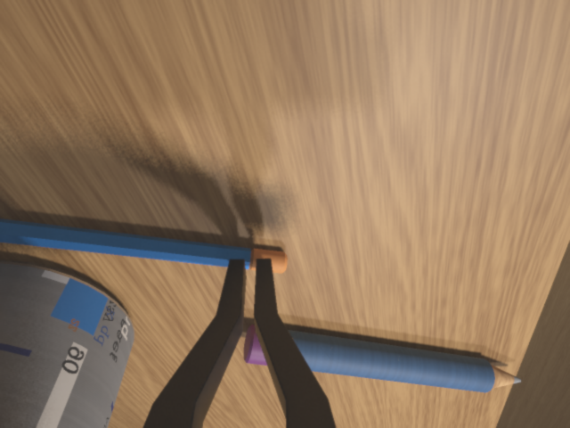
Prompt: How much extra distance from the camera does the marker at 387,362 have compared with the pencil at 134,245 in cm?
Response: 4.3 cm.

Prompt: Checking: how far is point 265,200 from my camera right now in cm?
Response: 11.7 cm.

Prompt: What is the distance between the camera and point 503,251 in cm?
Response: 13.6 cm.

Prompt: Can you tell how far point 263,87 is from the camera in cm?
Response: 9.4 cm.

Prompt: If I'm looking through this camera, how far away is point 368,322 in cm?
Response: 16.4 cm.

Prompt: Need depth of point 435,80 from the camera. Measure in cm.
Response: 9.4 cm.

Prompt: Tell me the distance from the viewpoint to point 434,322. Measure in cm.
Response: 16.5 cm.

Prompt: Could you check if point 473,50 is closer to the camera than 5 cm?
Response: No.

